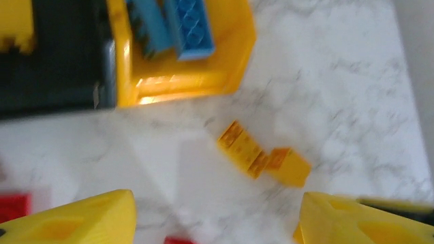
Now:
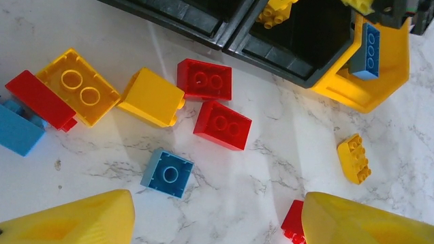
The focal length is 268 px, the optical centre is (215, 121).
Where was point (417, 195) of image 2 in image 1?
[366, 139]
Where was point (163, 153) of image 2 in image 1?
out of view
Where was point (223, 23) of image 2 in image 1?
out of view
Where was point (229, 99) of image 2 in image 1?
out of view
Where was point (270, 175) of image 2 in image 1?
hidden
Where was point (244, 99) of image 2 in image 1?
[34, 158]
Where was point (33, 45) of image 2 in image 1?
out of view
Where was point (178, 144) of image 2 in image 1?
out of view
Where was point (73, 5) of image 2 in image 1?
out of view
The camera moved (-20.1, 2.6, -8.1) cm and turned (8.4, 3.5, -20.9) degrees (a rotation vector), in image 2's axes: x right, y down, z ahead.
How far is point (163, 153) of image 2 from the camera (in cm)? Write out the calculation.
Match in image 1: out of view, so can't triangulate
Depth by eye ≈ 21.6 cm
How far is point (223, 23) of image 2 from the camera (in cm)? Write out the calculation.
Match in image 1: out of view, so can't triangulate
Depth by eye ≈ 22.5 cm
